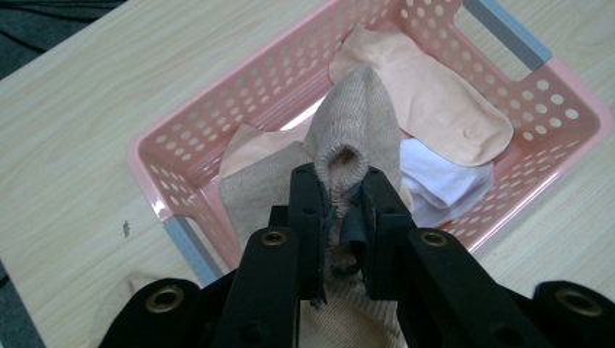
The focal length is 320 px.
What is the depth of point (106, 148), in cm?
31.8
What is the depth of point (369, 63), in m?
0.316
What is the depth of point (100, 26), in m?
0.347
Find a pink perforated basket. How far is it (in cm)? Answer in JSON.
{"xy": [276, 83], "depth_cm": 29.1}
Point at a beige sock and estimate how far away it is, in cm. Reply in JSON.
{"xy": [447, 116], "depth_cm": 30.5}
